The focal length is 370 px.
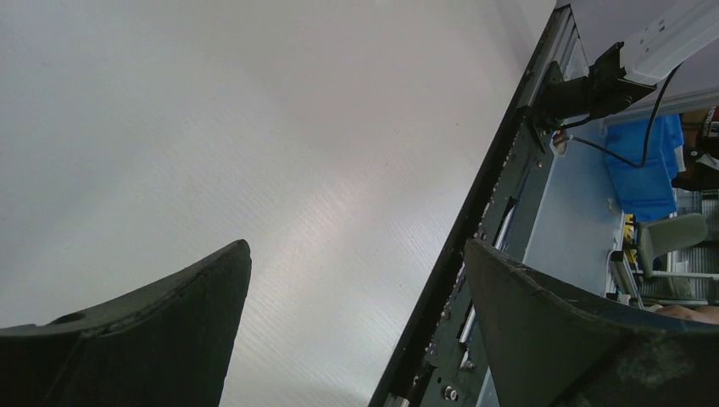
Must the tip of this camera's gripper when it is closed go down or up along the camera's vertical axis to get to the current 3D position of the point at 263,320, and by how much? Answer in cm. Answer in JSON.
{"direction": "down", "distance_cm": 6.2}

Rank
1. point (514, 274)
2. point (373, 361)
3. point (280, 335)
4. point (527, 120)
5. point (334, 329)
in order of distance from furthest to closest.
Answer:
point (527, 120) > point (373, 361) > point (334, 329) > point (280, 335) > point (514, 274)

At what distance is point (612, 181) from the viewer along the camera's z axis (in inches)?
36.07

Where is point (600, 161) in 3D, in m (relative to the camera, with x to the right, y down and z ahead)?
(0.566, -0.107, 0.862)

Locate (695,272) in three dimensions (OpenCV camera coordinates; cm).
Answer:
(296.6, 58.8, 322.1)

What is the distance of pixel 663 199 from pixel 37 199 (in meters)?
1.139

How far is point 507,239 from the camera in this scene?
504mm

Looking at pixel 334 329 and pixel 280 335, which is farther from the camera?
pixel 334 329

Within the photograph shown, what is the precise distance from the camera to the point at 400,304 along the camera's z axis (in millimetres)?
352

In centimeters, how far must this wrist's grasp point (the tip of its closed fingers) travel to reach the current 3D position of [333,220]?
15.6

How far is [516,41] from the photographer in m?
0.591

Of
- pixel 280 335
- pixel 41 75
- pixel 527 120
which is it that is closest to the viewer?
pixel 41 75

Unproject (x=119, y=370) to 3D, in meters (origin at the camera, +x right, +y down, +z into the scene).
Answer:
(-0.046, 0.031, 0.068)

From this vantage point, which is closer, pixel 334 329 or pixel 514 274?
pixel 514 274

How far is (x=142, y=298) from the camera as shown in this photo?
87 mm

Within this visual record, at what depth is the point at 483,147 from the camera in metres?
0.486

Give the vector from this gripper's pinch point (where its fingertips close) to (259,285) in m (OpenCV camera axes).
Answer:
(-0.070, 0.038, 0.105)

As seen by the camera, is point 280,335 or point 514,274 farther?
point 280,335

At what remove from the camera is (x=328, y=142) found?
30.6 centimetres

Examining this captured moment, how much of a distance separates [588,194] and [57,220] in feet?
2.853

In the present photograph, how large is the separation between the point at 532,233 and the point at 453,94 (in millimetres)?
261

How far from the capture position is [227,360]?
12.3 cm

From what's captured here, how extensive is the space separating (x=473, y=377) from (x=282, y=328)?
0.264m

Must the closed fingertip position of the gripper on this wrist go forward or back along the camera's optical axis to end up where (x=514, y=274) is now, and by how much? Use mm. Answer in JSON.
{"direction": "back", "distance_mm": 46}

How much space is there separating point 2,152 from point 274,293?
165mm

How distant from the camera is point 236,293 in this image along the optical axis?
0.131 m

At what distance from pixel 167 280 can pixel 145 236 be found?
12.8 cm
